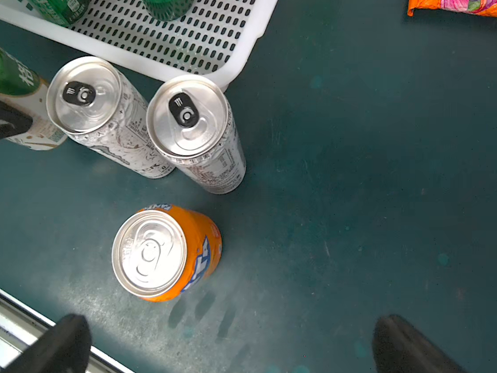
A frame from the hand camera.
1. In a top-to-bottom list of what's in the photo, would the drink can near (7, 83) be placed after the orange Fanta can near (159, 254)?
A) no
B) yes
A) no
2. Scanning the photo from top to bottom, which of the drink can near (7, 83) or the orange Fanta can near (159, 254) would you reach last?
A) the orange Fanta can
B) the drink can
A) the orange Fanta can
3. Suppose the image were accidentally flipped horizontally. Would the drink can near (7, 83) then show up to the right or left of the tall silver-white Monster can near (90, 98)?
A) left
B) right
B) right
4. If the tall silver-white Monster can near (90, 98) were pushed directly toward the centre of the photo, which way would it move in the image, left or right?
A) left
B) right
B) right
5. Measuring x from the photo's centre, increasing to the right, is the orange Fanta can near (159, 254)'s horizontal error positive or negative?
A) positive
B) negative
B) negative
